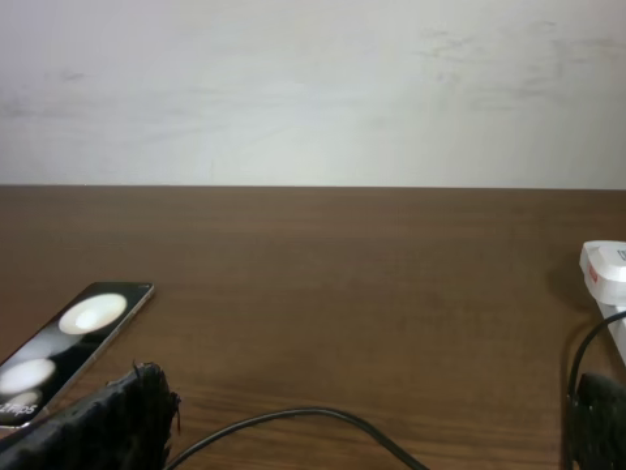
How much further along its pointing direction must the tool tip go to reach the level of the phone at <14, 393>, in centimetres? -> 16.4
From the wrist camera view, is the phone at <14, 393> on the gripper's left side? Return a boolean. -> true
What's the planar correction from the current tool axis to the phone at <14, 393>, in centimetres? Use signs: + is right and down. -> -27.2, 17.0
